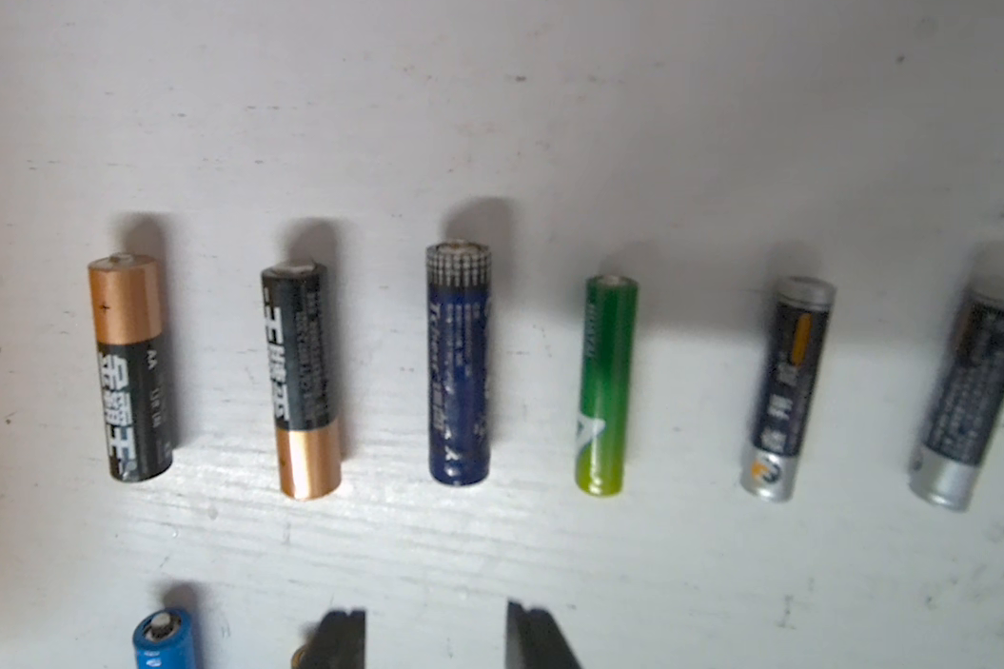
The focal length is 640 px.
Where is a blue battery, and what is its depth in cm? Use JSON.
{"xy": [455, 261], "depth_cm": 12.4}
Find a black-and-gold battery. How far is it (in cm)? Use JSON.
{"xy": [125, 276], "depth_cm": 13.7}
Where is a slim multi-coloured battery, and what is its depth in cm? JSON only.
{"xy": [1000, 304], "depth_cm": 11.5}
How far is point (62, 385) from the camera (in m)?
0.159
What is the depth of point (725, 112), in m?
0.122
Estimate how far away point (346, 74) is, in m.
0.131
